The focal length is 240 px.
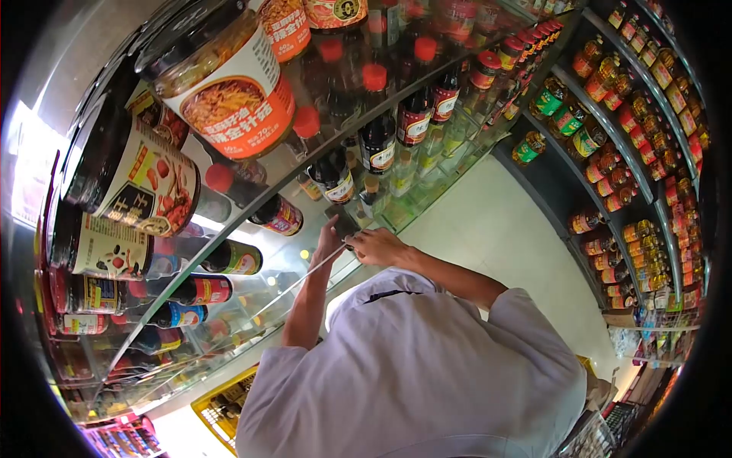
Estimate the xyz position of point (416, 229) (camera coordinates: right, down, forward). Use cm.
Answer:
(36.8, 15.5, 151.1)

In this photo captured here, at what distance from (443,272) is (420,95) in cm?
33.6

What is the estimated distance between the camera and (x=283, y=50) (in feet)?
0.487

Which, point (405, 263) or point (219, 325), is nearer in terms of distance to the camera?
point (405, 263)

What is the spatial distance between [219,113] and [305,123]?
0.147 m

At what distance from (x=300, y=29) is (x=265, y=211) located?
245 mm

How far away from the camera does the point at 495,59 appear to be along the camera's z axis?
1.318 ft

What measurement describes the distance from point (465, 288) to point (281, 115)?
17.59 inches

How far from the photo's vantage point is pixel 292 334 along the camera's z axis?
1.296ft

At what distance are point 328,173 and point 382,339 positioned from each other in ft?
0.813

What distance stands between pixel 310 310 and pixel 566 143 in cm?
145.7

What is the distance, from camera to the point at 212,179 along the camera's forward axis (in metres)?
0.221

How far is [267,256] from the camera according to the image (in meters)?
1.003

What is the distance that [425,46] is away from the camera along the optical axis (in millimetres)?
250

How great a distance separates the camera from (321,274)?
0.532 m

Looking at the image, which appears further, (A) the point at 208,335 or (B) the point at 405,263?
(A) the point at 208,335

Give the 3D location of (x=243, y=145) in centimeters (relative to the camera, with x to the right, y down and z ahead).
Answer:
(-6.8, -3.5, 12.2)

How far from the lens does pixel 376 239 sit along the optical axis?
1.618 feet

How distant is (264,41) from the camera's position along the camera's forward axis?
0.315ft

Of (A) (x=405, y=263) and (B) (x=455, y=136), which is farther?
(B) (x=455, y=136)

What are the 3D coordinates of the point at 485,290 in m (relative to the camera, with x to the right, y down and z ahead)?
(0.253, 0.171, 0.402)
